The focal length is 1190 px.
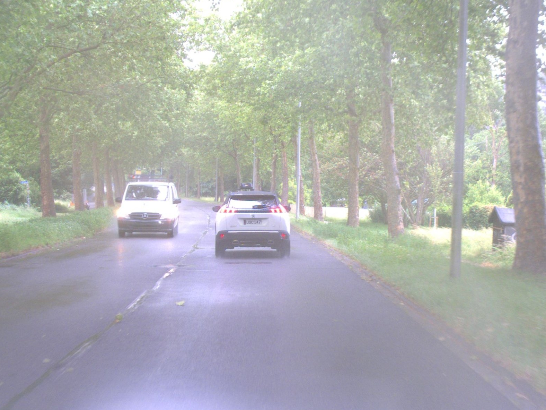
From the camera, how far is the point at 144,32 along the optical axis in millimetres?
39122

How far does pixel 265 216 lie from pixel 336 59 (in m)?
14.6

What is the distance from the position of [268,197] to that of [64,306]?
1168 cm

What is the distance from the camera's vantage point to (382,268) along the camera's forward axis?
2240 cm

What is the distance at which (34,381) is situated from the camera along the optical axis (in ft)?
31.2

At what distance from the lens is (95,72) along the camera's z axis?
47.4m

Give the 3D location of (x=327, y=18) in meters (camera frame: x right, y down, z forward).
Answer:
(1.79, -6.05, 38.69)

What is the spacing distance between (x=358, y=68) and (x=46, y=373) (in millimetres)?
31544

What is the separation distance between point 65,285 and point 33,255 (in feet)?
30.5

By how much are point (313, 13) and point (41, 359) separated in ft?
94.3

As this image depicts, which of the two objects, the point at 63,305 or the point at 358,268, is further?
the point at 358,268

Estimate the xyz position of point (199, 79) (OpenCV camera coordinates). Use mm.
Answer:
(-3686, -6214, 59566)

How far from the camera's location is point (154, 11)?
130 ft

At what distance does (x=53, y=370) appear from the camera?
1007 cm

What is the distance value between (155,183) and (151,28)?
221 inches

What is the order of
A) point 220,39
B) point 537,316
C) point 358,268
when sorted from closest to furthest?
point 537,316 → point 358,268 → point 220,39

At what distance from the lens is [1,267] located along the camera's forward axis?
2382 centimetres

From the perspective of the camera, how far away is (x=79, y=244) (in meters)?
34.4

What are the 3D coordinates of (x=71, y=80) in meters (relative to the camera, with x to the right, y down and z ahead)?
(-8.02, -4.94, 47.45)

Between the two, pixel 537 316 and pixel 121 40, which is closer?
pixel 537 316

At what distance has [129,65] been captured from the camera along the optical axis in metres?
48.0

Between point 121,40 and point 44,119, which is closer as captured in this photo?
point 121,40

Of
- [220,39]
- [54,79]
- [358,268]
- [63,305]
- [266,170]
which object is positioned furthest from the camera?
[220,39]
